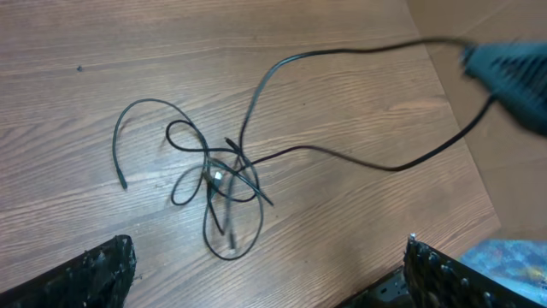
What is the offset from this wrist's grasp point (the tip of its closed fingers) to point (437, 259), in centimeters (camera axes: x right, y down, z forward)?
(4.7, -0.4, -1.7)

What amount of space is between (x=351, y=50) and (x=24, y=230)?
0.78 metres

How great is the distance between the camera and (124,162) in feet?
1.57

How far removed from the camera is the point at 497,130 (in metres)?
0.76

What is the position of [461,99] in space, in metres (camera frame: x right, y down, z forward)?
(0.559, -0.163, 0.823)

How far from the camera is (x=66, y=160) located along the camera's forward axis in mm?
446

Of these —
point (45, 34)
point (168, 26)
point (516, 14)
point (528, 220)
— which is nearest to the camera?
point (45, 34)

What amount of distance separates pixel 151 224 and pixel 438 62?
0.91 m

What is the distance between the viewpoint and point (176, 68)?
55.2cm

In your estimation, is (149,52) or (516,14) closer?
(149,52)

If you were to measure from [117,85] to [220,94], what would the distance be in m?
0.19

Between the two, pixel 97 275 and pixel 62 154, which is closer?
pixel 97 275

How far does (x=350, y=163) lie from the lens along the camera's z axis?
25.92 inches

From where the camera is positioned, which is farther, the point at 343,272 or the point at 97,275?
the point at 343,272

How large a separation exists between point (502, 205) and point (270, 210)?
2.345ft

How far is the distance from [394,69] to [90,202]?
0.80m

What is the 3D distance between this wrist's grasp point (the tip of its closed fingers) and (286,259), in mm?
484

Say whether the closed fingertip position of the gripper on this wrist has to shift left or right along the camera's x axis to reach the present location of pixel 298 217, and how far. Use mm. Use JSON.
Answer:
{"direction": "right", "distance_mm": 51}

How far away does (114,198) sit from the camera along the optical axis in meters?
0.46

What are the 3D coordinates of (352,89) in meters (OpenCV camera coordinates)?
(0.201, -0.167, 0.716)

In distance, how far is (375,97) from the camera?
741mm

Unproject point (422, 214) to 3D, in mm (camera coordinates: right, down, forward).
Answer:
(379, 154, 708)

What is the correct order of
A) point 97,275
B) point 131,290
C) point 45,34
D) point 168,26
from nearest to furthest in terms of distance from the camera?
point 97,275 → point 131,290 → point 45,34 → point 168,26

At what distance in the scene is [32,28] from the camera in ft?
1.55

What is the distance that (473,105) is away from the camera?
2.621ft

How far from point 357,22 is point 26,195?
0.83 meters

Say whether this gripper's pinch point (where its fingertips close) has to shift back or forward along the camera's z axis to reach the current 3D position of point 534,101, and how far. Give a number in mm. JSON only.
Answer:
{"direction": "forward", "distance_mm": 90}
